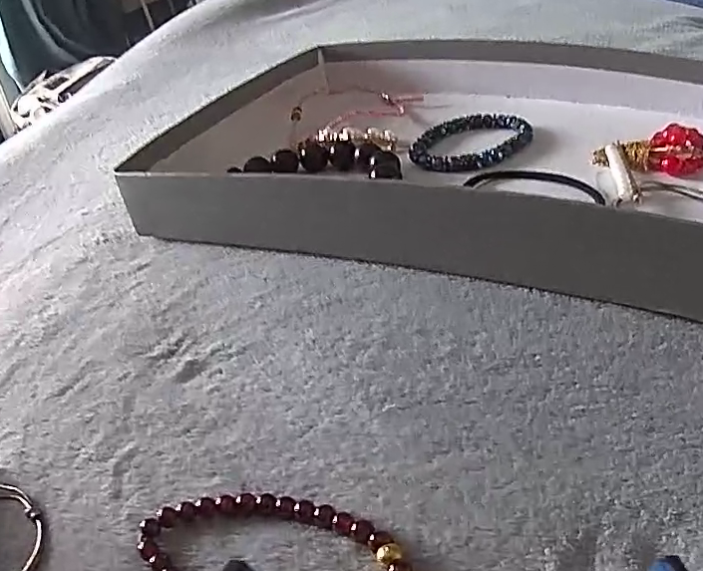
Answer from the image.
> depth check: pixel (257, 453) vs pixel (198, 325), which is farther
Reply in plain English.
It's pixel (198, 325).
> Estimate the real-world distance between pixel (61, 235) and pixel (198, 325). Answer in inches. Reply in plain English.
My estimate is 6.2 inches.
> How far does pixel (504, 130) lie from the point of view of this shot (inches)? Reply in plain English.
Looks like 12.3 inches.
